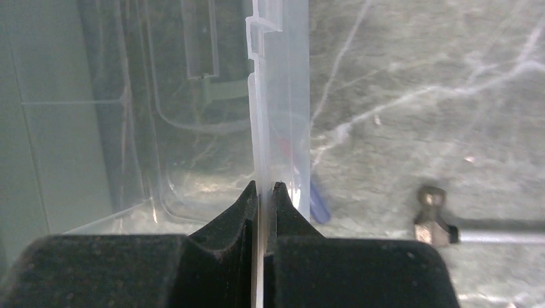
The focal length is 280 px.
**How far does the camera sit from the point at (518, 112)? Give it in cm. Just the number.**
20.5

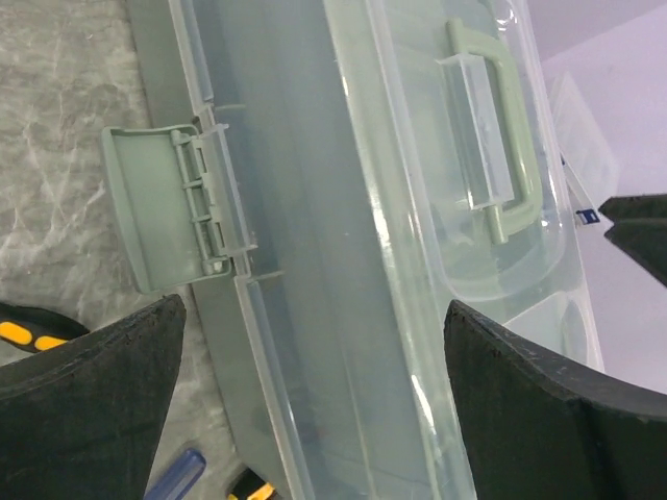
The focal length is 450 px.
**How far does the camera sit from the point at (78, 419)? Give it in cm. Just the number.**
8.6

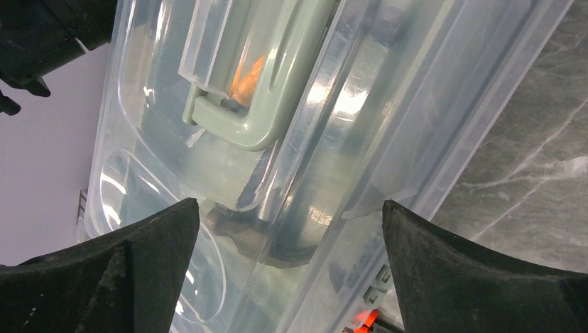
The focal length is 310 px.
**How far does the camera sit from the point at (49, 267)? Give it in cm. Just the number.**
6.7

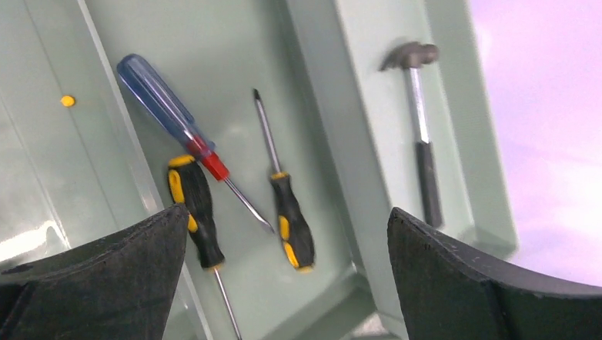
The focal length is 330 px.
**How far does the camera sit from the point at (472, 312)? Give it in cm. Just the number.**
7.4

